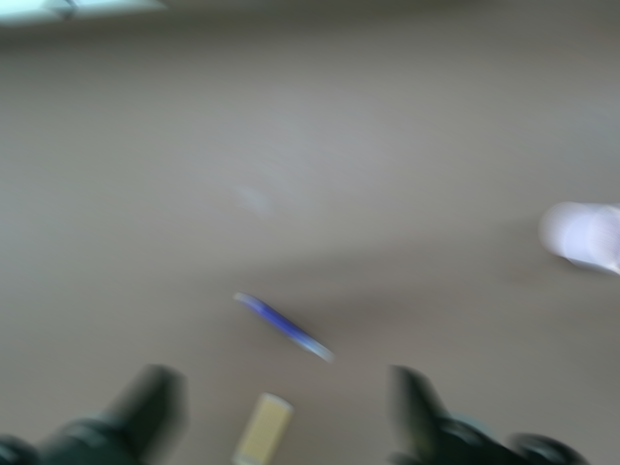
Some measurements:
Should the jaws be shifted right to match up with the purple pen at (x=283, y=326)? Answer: Nope
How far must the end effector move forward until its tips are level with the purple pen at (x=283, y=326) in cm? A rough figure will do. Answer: 37cm
